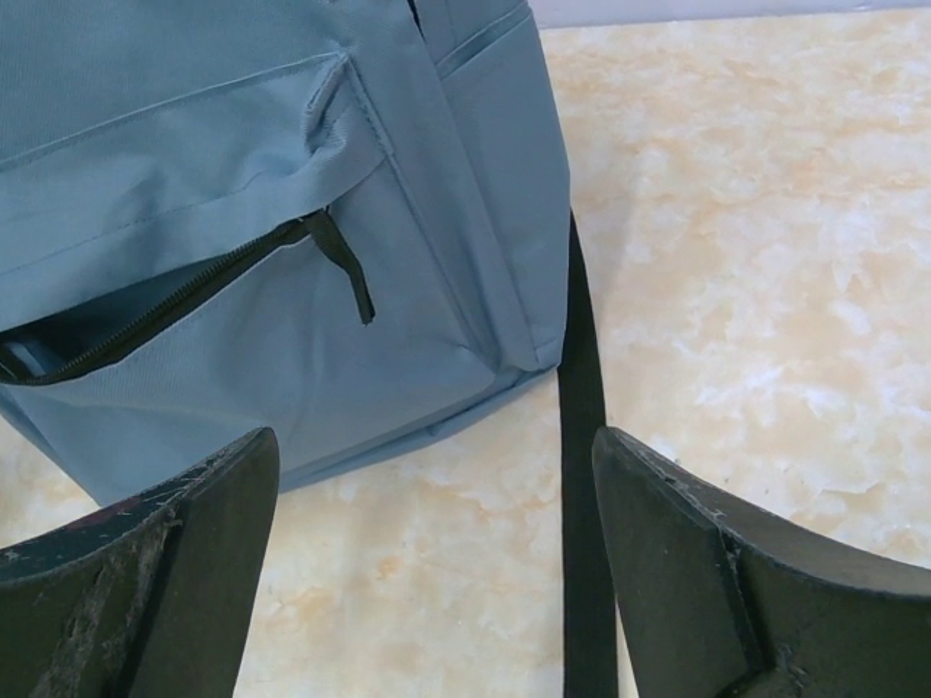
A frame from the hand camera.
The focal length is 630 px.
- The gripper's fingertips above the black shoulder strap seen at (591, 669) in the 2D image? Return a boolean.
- true
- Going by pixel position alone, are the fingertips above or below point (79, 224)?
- below
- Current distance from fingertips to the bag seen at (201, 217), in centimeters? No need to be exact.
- 18 cm
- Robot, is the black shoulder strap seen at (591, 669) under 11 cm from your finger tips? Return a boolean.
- false
